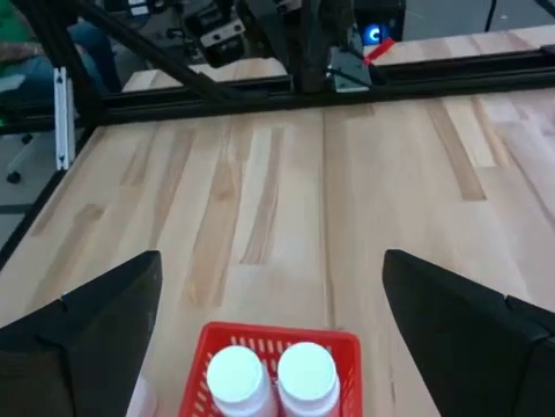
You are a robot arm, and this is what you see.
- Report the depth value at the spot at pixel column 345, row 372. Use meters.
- 0.259 meters
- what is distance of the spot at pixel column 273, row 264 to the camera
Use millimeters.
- 379 millimeters
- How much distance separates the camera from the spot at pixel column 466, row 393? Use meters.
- 0.079 meters
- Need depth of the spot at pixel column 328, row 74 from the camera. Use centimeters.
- 55.6 centimeters
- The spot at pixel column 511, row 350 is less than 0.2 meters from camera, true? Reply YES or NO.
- YES
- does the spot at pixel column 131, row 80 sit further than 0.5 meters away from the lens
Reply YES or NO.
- YES
